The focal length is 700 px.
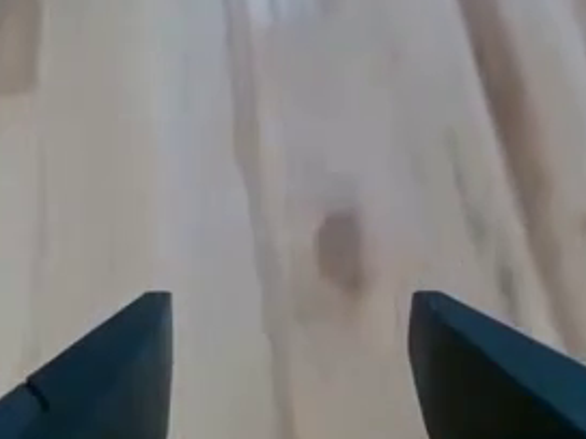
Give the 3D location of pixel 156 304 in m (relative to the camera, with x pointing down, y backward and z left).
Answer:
(0.012, -0.097, 0.019)

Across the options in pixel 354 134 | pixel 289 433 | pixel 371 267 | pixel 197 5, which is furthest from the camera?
pixel 197 5

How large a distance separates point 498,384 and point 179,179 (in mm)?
202

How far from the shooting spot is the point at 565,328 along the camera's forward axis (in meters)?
0.238

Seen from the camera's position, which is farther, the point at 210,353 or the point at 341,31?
the point at 341,31

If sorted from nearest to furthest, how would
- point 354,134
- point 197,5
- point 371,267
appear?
point 371,267, point 354,134, point 197,5

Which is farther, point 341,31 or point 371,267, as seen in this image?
point 341,31

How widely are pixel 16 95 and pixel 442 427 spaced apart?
25.0 cm

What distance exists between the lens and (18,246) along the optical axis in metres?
0.259

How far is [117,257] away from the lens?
0.837 ft

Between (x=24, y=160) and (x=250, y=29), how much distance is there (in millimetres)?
109

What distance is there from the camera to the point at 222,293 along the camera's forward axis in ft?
0.813

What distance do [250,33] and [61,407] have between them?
0.248m

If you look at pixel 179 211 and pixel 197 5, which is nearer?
pixel 179 211

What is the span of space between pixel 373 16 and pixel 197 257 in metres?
0.128

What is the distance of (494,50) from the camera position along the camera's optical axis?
0.935ft

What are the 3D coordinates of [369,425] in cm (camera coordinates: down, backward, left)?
(6.5, -22.7, -2.4)

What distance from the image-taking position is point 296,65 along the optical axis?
287 millimetres

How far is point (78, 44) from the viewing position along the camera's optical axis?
0.298 m

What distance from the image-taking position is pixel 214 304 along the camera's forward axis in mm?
246

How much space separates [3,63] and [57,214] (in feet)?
0.268

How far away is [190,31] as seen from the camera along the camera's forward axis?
0.975 ft

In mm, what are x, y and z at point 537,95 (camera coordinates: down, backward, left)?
(-48, -275, -93)
